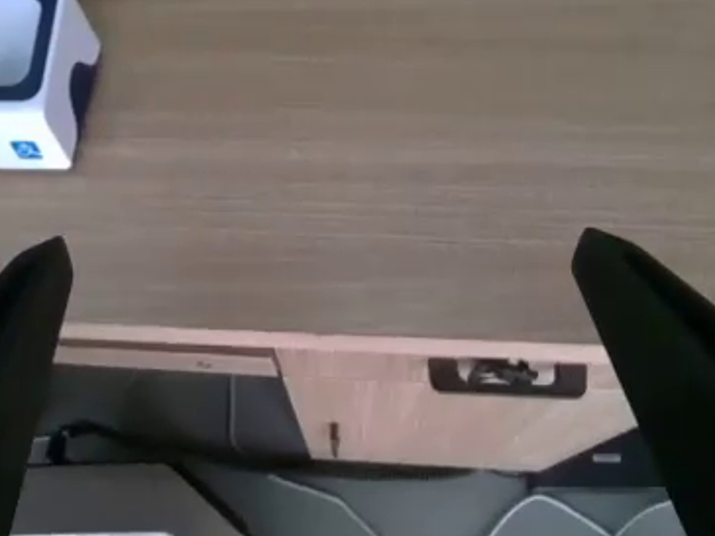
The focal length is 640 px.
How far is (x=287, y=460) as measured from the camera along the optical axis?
1.01 m

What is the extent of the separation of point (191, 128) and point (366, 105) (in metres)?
0.12

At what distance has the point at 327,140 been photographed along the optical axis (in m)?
0.43

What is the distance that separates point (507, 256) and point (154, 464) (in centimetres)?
78.3

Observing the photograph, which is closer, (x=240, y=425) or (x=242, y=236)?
(x=242, y=236)

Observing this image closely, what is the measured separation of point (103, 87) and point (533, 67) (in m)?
0.30

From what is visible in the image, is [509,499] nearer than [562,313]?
No

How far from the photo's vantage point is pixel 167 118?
0.43 meters

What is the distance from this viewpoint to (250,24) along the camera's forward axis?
47.0cm

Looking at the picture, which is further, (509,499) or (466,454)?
(509,499)

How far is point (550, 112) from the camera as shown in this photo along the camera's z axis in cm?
44.6

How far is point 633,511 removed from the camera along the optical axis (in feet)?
3.42

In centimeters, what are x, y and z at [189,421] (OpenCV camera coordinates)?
(-27.6, 25.1, 101.0)

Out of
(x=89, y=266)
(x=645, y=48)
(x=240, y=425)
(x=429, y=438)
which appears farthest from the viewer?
(x=240, y=425)

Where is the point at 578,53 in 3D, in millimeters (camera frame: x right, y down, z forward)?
(149, -147, 469)

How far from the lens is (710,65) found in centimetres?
47.1

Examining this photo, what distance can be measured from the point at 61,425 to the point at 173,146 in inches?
30.31

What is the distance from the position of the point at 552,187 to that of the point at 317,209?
148mm

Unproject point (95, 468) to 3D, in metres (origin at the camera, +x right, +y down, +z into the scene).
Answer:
(-0.416, 0.318, 0.955)

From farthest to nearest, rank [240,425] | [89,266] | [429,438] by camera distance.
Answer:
1. [240,425]
2. [429,438]
3. [89,266]

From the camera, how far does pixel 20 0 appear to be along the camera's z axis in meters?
0.40

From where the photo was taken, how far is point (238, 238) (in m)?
0.39

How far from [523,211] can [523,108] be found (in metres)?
0.08
